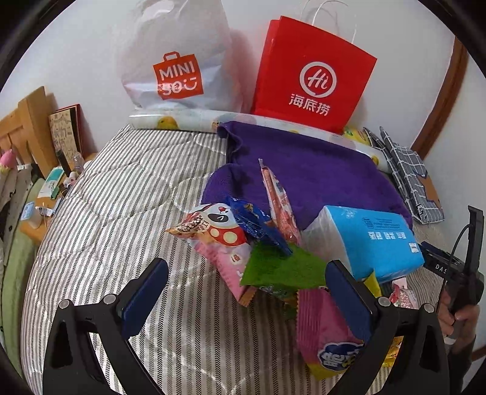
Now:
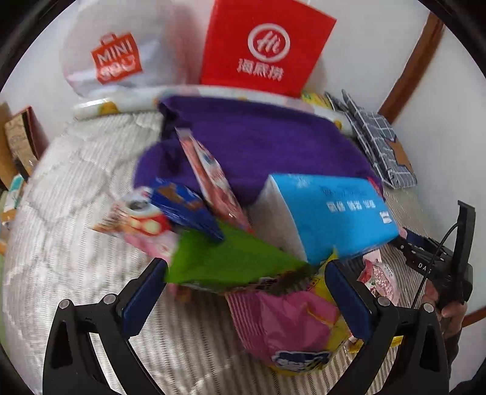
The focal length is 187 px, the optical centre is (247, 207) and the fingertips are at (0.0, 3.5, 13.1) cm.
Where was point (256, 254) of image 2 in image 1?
[316, 267]
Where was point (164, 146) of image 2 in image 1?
[231, 168]
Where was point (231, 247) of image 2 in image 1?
[296, 261]
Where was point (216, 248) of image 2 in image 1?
[285, 260]
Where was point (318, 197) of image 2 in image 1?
[362, 226]
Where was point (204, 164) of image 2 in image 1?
[276, 191]
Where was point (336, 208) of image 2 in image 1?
[375, 237]
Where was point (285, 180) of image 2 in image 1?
[337, 211]
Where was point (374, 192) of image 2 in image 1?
[406, 226]
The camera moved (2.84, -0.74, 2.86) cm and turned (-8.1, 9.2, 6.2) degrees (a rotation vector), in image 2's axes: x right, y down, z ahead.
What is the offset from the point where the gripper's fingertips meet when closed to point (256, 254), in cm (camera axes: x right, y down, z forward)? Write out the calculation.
In image 1: (316, 267)
Lens distortion: too large to triangulate
Estimated depth ≈ 11.3 cm
Right of the camera = (x - centre x) · depth / focal length = (256 - 247) · 11.3 / 187 = 0.5 cm
Down from the camera = (y - centre y) · depth / focal length = (254 - 207) · 11.3 / 187 = 2.8 cm
Offset = (right, down, depth) - fingertips = (0.5, 2.8, 11.3) - (0.0, 3.5, 13.1) = (0.5, -0.7, -1.8) cm
Between the fingers? yes
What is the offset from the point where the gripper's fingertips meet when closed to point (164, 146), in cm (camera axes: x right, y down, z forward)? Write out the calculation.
In image 1: (231, 168)
Lens distortion: too large to triangulate
Estimated depth ≈ 17.5 cm
Right of the camera ≈ -8.7 cm
Down from the camera ≈ -6.4 cm
Offset = (right, down, depth) - fingertips = (-8.7, -6.4, 17.5) - (0.0, 3.5, 13.1) = (-8.7, -9.9, 4.4) cm
Between the fingers? no
